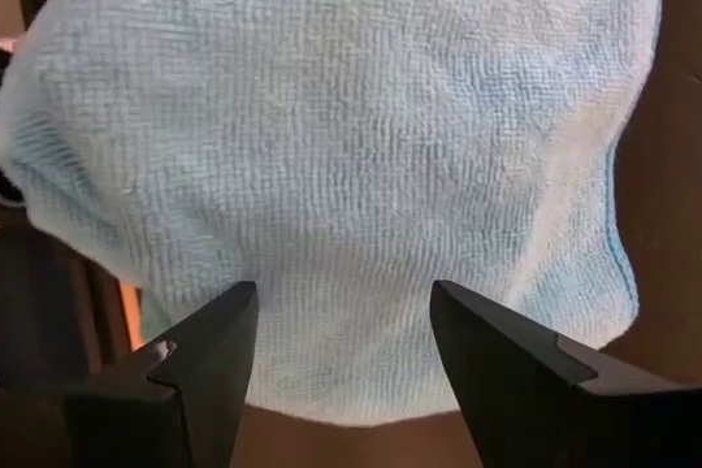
The left/right displacement of the turquoise-blue microfiber towel at pixel (338,150) relative to the tool tip is 0.5 centimetres left.
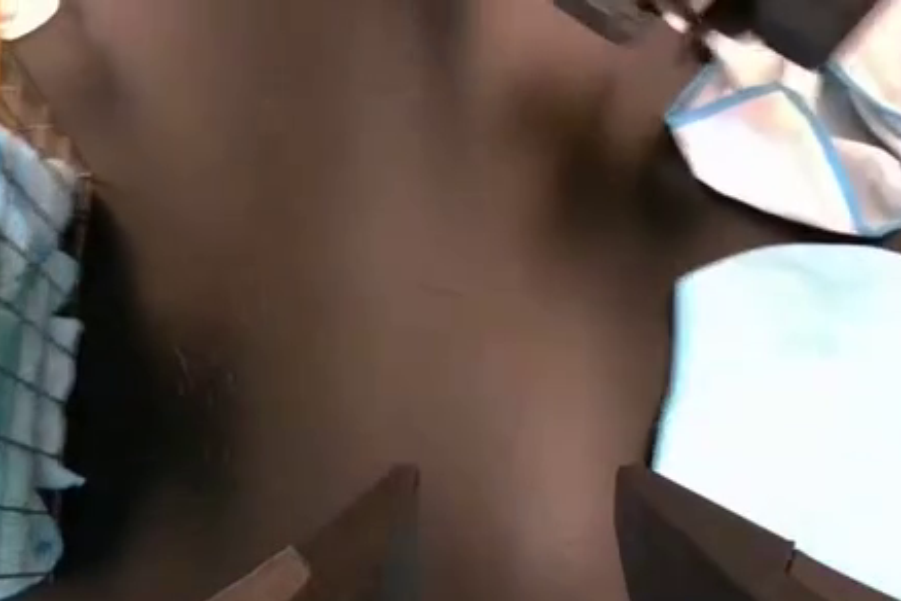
The left/right displacement of the cloth at pixel (799,136) relative to the tool tip is 16.9 centimetres right.
